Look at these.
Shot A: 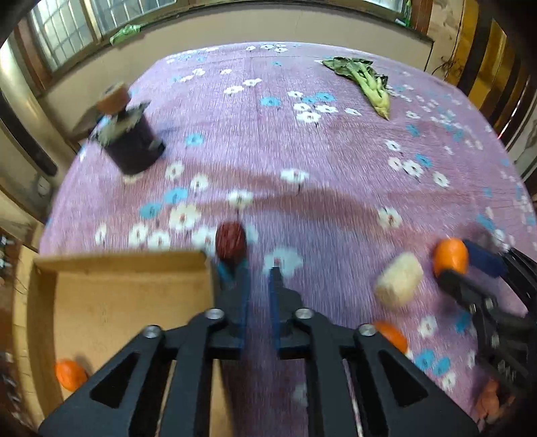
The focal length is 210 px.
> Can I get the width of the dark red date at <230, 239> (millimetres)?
21
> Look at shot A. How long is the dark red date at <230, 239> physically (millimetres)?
33
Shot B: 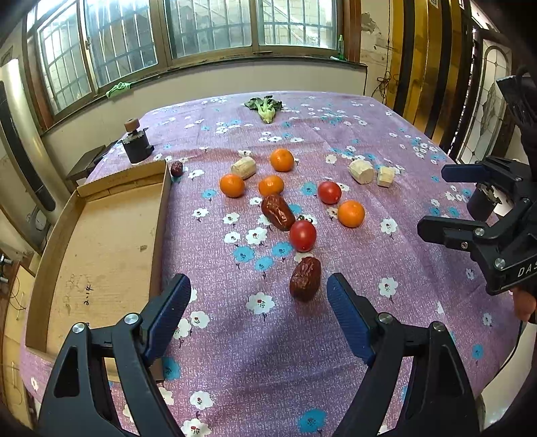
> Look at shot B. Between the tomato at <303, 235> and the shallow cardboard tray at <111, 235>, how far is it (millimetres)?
259
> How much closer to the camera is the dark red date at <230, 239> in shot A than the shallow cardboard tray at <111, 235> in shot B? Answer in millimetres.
107
